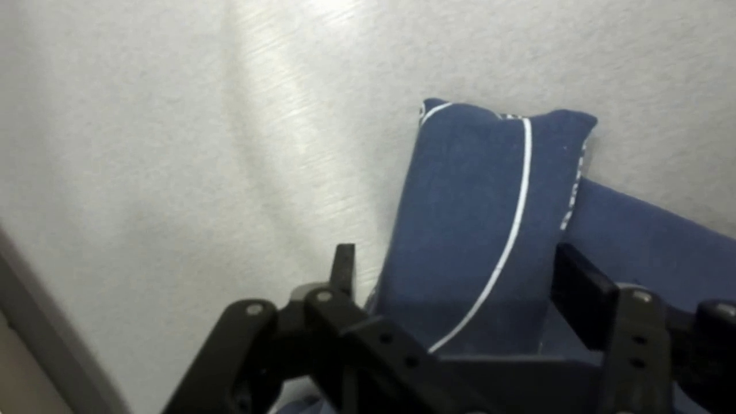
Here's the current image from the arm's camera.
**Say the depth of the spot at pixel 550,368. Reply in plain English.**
I'd estimate 93 millimetres.

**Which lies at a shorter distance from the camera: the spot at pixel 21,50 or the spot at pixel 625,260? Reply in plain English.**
the spot at pixel 625,260

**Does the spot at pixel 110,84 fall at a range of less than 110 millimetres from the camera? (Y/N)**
N

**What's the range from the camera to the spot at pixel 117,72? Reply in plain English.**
Around 213 millimetres.

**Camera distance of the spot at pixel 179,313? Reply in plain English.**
I'd estimate 231 millimetres.

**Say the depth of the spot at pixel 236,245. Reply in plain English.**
I'd estimate 216 millimetres.

